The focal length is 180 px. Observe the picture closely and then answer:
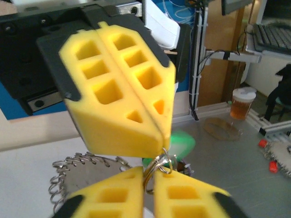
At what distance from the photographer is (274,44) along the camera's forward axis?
1.459 feet

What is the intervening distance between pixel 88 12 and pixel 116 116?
0.196ft

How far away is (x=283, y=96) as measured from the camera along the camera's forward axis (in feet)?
5.04

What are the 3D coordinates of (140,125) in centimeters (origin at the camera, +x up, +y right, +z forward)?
(-0.6, -0.2, 6.7)

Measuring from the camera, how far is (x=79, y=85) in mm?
69

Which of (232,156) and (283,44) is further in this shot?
(232,156)

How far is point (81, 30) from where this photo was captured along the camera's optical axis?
0.278ft

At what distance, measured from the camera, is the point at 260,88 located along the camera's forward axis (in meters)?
2.36

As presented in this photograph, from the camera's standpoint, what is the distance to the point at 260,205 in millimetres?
503

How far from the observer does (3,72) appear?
92 millimetres

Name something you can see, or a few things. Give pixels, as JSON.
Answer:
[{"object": "small metal split ring", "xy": [149, 173]}]

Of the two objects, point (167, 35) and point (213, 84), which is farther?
point (213, 84)

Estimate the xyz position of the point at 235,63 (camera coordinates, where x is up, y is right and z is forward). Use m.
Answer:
(0.261, 0.515, 1.011)

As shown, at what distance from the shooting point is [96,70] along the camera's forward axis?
78mm

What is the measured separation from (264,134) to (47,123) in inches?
35.67

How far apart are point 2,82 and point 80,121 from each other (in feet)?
0.20

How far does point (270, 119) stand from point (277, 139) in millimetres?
1279

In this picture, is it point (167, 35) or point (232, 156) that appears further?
point (232, 156)
